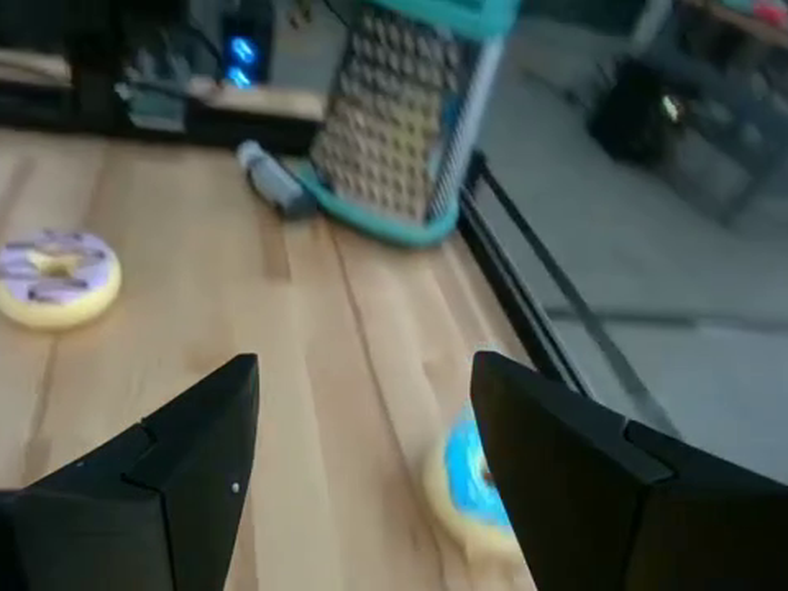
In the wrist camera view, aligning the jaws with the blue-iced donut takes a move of 7 cm right and 15 cm down.
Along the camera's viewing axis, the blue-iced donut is 29 cm out.
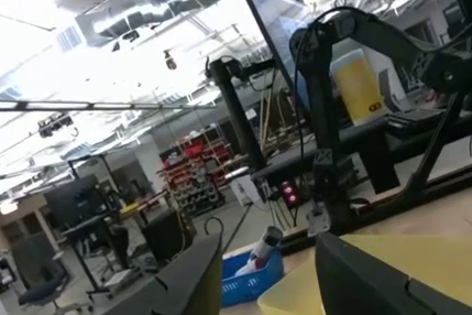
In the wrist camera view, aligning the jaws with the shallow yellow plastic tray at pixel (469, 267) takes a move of 25 cm right and 17 cm down.
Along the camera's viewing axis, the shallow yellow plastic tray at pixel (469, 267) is 40 cm out.
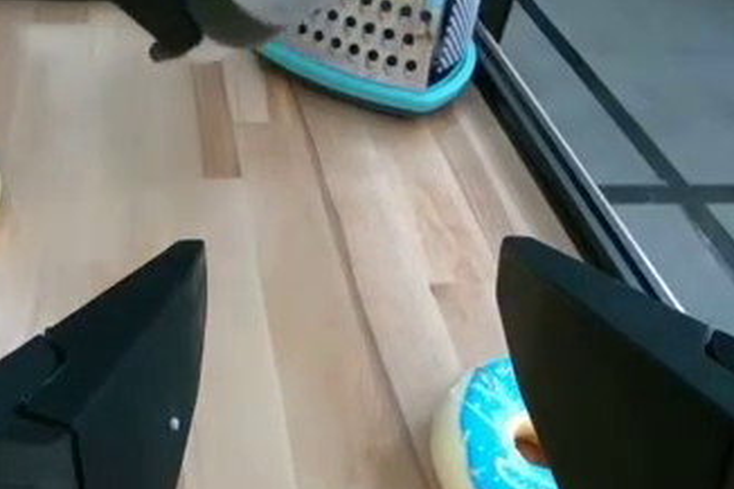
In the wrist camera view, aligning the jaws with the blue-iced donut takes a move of 6 cm right and 15 cm down.
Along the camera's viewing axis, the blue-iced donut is 27 cm out.
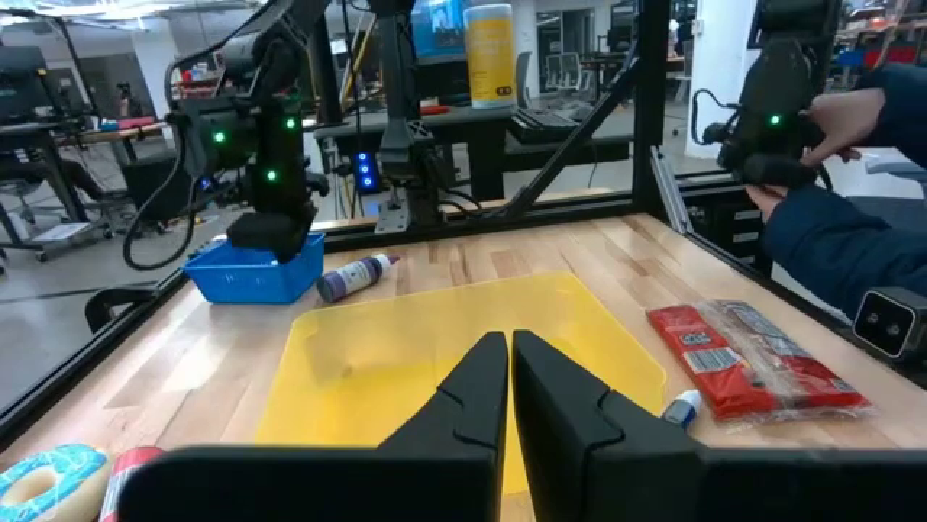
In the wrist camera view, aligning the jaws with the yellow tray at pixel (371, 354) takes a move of 10 cm left and 18 cm down.
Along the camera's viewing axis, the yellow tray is 45 cm out.
